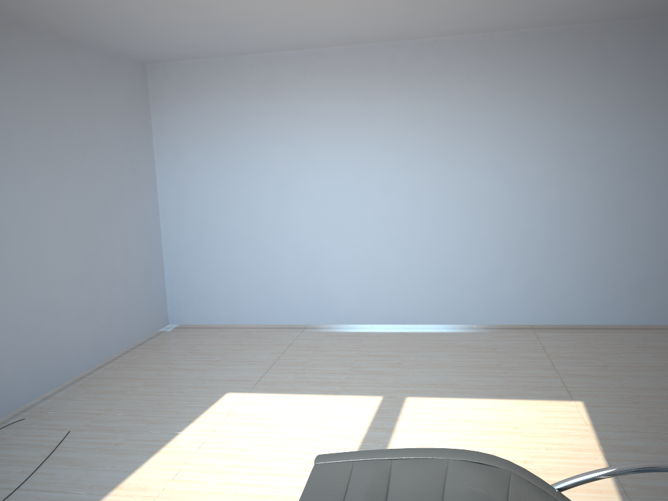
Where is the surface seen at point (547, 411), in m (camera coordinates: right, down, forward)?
(1.43, 1.08, 3.87)

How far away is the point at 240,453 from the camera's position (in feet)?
11.5

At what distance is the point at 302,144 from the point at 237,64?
1080mm

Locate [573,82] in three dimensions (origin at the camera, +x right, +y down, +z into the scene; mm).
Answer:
(2277, -1600, 5509)

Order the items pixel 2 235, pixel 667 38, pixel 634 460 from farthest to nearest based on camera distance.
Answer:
pixel 667 38 → pixel 2 235 → pixel 634 460

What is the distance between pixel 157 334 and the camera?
20.9ft

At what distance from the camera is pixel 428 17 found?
4.95 metres

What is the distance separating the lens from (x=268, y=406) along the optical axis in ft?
13.8

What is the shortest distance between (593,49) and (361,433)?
419 centimetres

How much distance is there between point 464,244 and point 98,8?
3886mm

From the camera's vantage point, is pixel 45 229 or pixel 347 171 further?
pixel 347 171

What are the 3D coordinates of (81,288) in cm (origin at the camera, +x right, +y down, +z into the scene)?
(-221, 33, 505)

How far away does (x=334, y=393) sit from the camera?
14.4ft

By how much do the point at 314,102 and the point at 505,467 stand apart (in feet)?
15.6

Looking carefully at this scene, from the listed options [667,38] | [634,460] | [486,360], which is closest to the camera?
[634,460]

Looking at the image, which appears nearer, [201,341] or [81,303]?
[81,303]

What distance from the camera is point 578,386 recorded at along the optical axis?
429 cm

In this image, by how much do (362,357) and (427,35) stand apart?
10.3ft

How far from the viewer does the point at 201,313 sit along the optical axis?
6.54 meters

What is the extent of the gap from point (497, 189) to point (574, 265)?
107 centimetres

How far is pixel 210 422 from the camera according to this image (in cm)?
397

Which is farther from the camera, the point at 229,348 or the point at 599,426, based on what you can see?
the point at 229,348

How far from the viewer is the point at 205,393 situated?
14.8 feet
